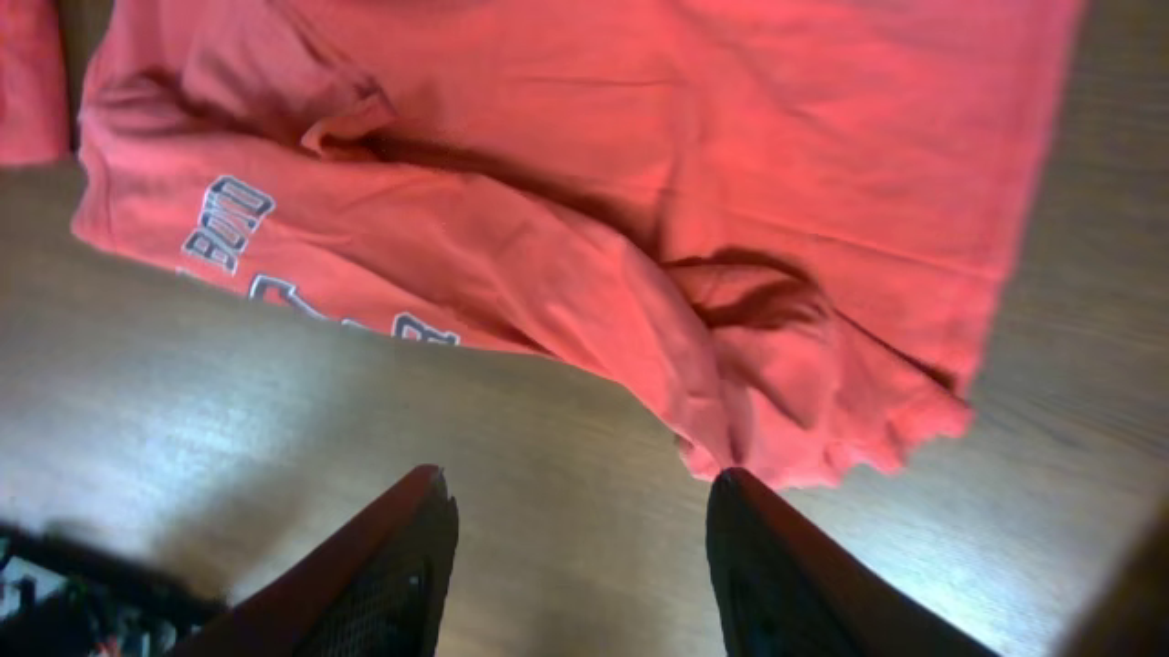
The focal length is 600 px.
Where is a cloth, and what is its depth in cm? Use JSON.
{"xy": [684, 194], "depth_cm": 37.1}
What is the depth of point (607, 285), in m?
0.366
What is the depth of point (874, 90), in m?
0.350
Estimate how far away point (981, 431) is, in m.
0.354
